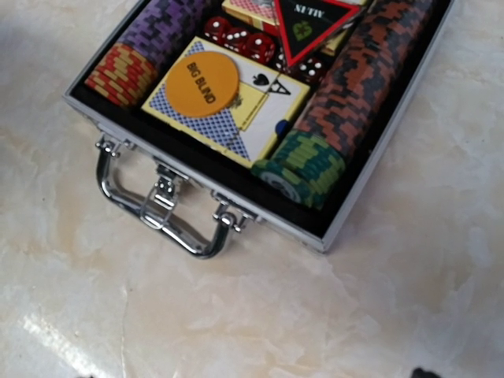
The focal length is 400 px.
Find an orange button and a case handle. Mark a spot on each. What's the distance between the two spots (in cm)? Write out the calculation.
Orange button: at (203, 80), depth ≈ 25.1 cm
Case handle: at (153, 209), depth ≈ 25.1 cm
Offset across the image ≈ 8.8 cm
Depth offset = 25.1 − 25.1 = 0.0 cm
Straight-line distance = √(offset across the image² + depth offset²) = √(8.8² + 0.0²) = 8.8 cm
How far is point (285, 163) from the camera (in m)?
0.211
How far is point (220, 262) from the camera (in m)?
0.245
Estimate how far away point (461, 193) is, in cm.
23.5
